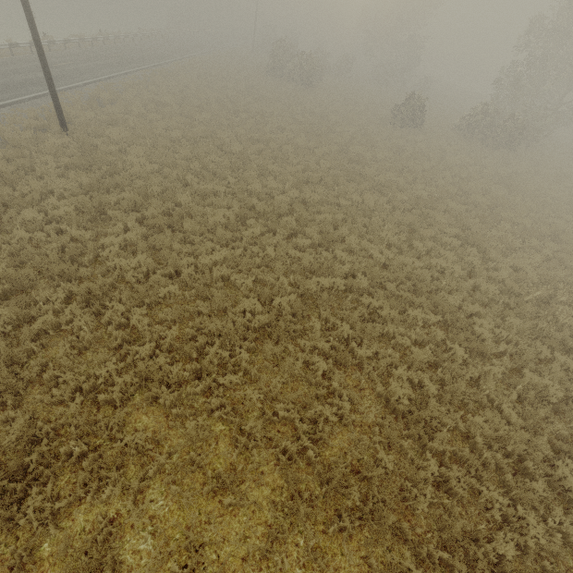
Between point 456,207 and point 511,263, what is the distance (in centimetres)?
419

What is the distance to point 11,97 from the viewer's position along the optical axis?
53.9 feet

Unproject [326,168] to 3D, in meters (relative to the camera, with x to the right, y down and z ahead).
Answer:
(2.11, -6.23, 15.74)

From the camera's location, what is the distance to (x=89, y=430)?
551cm

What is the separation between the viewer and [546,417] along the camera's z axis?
7477mm

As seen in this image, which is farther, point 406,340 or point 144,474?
point 406,340

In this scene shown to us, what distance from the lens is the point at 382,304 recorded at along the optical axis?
8.89m

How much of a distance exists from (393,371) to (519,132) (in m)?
27.5

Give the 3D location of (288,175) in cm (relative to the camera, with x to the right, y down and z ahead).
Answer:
(10, -548, 1464)

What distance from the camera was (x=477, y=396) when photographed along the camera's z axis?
7.28 meters

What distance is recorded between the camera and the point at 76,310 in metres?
7.01

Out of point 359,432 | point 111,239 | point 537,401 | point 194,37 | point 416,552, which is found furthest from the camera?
point 194,37

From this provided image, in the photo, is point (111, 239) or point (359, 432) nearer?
point (359, 432)

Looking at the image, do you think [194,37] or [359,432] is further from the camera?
[194,37]

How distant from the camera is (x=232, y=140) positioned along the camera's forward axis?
1668 cm

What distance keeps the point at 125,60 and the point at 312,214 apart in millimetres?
28320

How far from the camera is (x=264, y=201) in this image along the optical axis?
12337mm

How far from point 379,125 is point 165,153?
62.4ft

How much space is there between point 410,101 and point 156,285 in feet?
85.7

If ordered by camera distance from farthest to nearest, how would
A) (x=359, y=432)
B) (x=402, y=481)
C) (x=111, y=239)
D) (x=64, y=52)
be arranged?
1. (x=64, y=52)
2. (x=111, y=239)
3. (x=359, y=432)
4. (x=402, y=481)

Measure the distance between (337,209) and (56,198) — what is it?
1077 cm

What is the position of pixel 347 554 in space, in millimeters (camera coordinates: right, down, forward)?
(1030, 4521, 4946)
